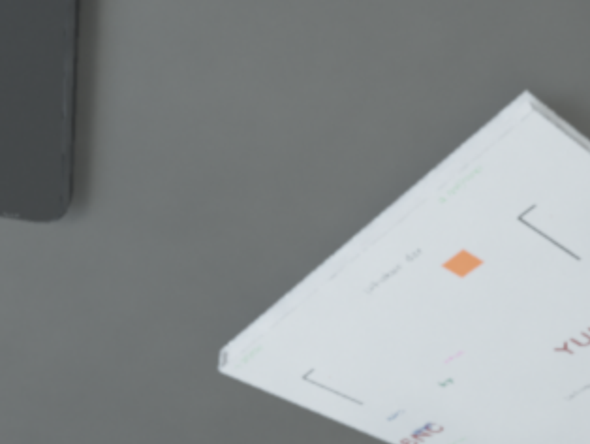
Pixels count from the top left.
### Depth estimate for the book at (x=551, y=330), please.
I'd estimate 27.2cm.

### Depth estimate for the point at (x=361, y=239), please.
I'd estimate 25.1cm.

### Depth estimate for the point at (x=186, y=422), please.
I'd estimate 33.8cm.

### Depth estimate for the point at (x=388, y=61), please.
I'd estimate 20.2cm.

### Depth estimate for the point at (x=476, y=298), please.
I'd estimate 25.9cm.

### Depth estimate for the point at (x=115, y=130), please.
I'd estimate 22.0cm.

